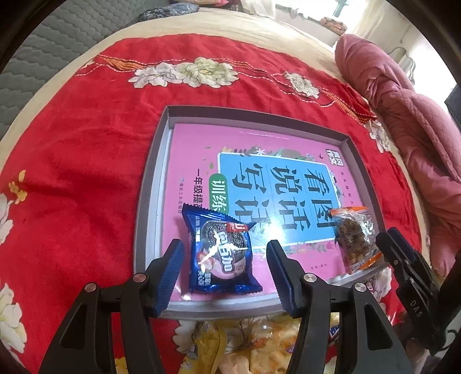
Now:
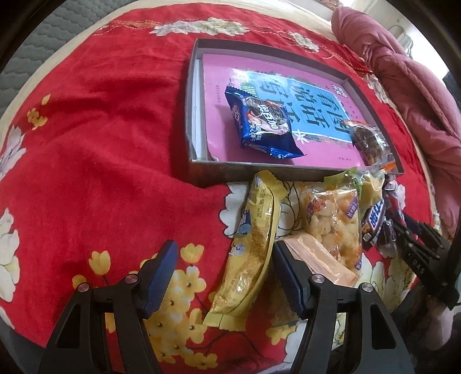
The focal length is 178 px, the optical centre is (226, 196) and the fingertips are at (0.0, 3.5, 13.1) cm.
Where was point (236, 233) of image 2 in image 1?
[187, 354]
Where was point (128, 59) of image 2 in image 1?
[93, 134]
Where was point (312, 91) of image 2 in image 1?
[299, 171]
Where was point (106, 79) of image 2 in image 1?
[69, 167]
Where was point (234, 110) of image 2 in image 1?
[189, 241]
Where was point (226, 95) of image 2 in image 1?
[183, 215]
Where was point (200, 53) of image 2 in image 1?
[172, 124]
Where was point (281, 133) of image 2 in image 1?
[234, 276]
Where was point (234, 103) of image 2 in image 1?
[190, 231]
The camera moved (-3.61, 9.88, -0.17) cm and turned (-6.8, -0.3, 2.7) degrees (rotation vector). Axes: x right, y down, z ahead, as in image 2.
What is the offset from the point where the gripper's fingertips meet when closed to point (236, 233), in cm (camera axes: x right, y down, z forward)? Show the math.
In image 1: (187, 354)
Lens distortion: too large to triangulate
Depth by eye ~ 12.4 cm
Right of the camera = (x - centre x) * depth / focal length = (236 - 226) * 12.4 / 178 = 0.7 cm
Down from the camera = (y - centre y) * depth / focal length = (233 - 196) * 12.4 / 178 = 2.6 cm
Offset = (right, down, depth) - fingertips = (0.7, 2.6, 12.4) - (0.0, 3.5, 13.1) = (0.7, -0.9, -0.7) cm
Between the fingers? maybe
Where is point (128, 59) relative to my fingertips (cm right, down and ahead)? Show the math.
In image 1: (93, 134)
Lens distortion: too large to triangulate
Depth by eye ~ 16.3 cm
Right of the camera ~ -13.8 cm
Down from the camera ~ -19.3 cm
Offset = (right, down, depth) - fingertips = (-13.8, -19.3, 16.3) - (0.0, 3.5, 13.1) = (-13.8, -22.8, 3.2) cm
Between the fingers? no
